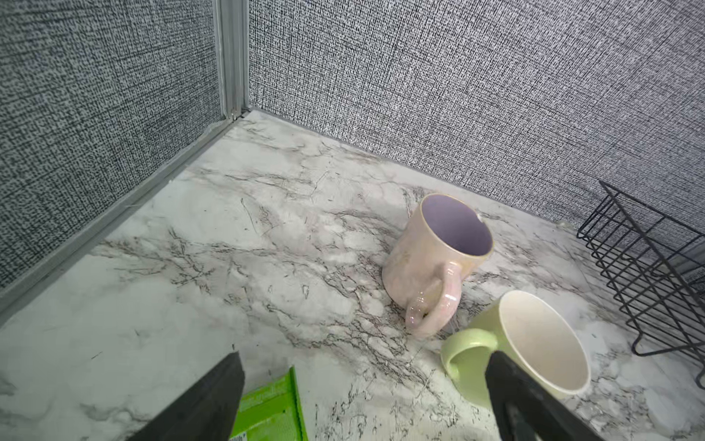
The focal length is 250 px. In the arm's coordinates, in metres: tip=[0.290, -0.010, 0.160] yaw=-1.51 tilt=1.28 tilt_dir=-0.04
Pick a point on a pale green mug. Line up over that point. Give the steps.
Pale green mug: at (520, 326)
Spot straight below the gripper: (303, 434)
Error right in the picture ~ 0.199 m
Error up in the picture ~ 0.080 m
Picture right, in the arm's axes = (cos(yaw), sin(yaw)) = (cos(-1.51), sin(-1.51)) = (0.061, -0.998)
Picture up, in the arm's axes = (-sin(yaw), cos(yaw)) = (0.998, 0.061)
Move = error right * picture right + error up * picture up = 0.199 * (0.061, -0.998) + 0.080 * (0.998, 0.061) = (0.092, -0.194) m
Target = tip + move = (0.290, -0.010) + (0.092, -0.194) = (0.382, -0.204) m
Distance to move = sqrt(0.092**2 + (-0.194)**2) = 0.215 m
Lined up before moving (within 0.02 m)? 0.215 >= 0.02, so no
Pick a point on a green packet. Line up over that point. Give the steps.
Green packet: at (270, 415)
Spot straight below the gripper: (303, 434)
Error right in the picture ~ -0.027 m
Error up in the picture ~ 0.010 m
Picture right, in the arm's axes = (cos(yaw), sin(yaw)) = (cos(-1.51), sin(-1.51)) = (0.061, -0.998)
Picture up, in the arm's axes = (-sin(yaw), cos(yaw)) = (0.998, 0.061)
Move = error right * picture right + error up * picture up = -0.027 * (0.061, -0.998) + 0.010 * (0.998, 0.061) = (0.008, 0.028) m
Target = tip + move = (0.290, -0.010) + (0.008, 0.028) = (0.298, 0.018) m
Distance to move = sqrt(0.008**2 + 0.028**2) = 0.029 m
Lined up before moving (within 0.02 m)? 0.029 >= 0.02, so no
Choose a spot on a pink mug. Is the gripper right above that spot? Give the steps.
Pink mug: at (444, 245)
Spot straight below the gripper: (303, 434)
Error right in the picture ~ 0.093 m
Error up in the picture ~ 0.118 m
Picture right, in the arm's axes = (cos(yaw), sin(yaw)) = (cos(-1.51), sin(-1.51)) = (0.061, -0.998)
Picture up, in the arm's axes = (-sin(yaw), cos(yaw)) = (0.998, 0.061)
Move = error right * picture right + error up * picture up = 0.093 * (0.061, -0.998) + 0.118 * (0.998, 0.061) = (0.123, -0.086) m
Target = tip + move = (0.290, -0.010) + (0.123, -0.086) = (0.413, -0.096) m
Distance to move = sqrt(0.123**2 + (-0.086)**2) = 0.150 m
Lined up (within 0.02 m)? 0.150 >= 0.02, so no
